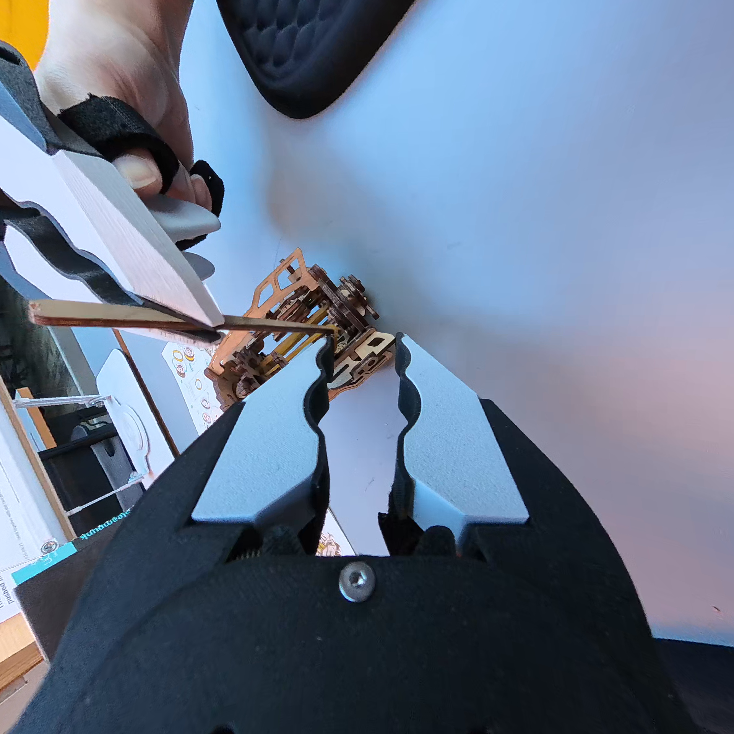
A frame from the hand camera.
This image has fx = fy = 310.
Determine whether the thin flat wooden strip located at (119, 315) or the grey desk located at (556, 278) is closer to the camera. The thin flat wooden strip.
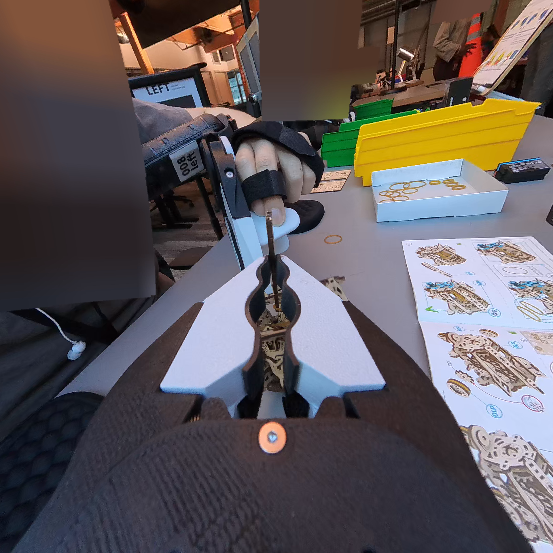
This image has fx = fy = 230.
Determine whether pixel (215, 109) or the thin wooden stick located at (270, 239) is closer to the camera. The thin wooden stick located at (270, 239).
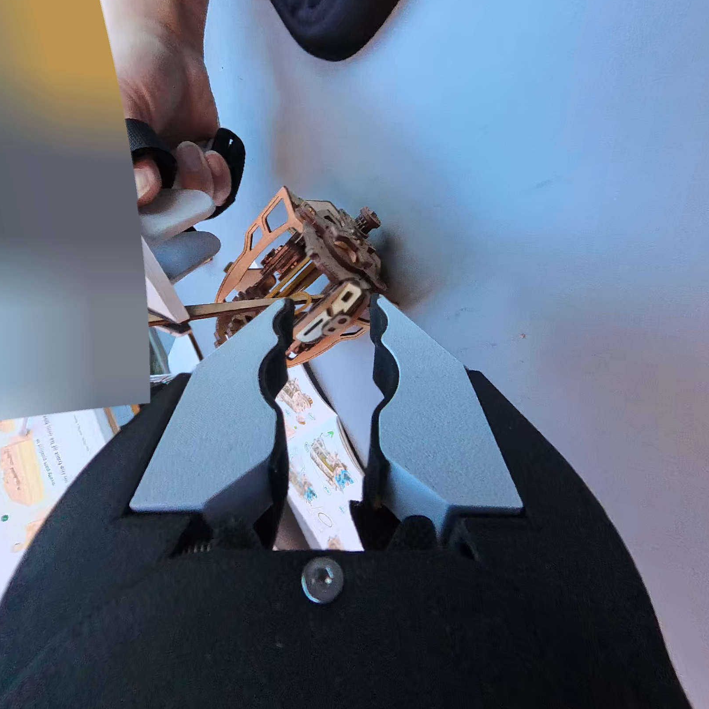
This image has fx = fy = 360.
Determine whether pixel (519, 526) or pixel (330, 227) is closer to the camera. Pixel (519, 526).
